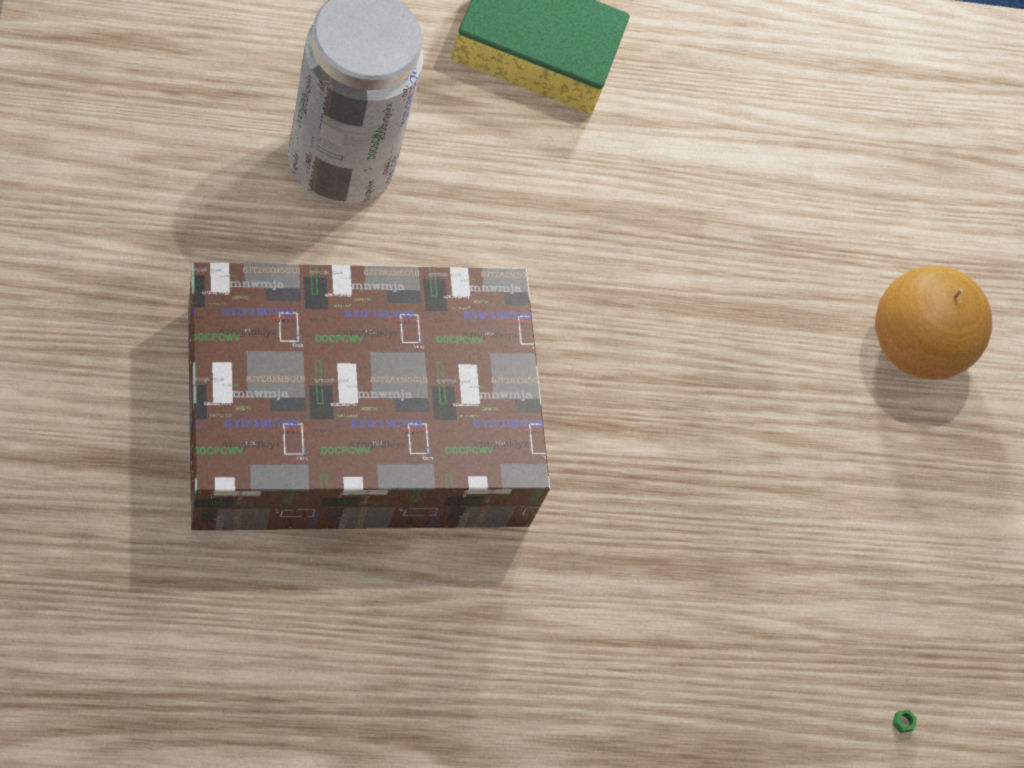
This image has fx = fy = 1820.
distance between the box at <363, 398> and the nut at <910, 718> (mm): 403
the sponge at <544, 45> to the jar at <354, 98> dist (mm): 213
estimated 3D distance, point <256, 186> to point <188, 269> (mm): 81
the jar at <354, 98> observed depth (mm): 1136
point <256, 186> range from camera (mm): 1244
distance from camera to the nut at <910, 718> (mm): 1160
